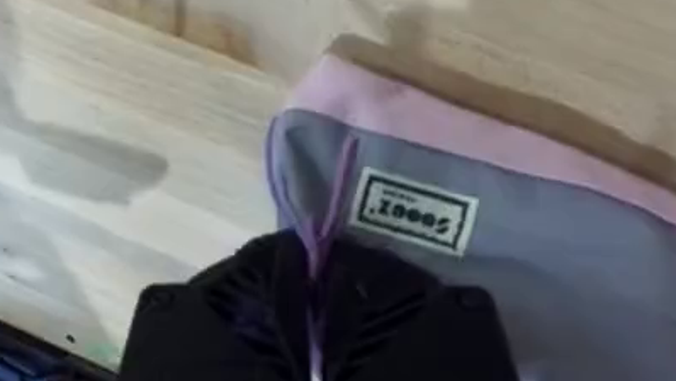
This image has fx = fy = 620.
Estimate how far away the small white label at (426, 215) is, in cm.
20.0
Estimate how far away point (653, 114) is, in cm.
21.6
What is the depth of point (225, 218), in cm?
32.1
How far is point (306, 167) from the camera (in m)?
0.202
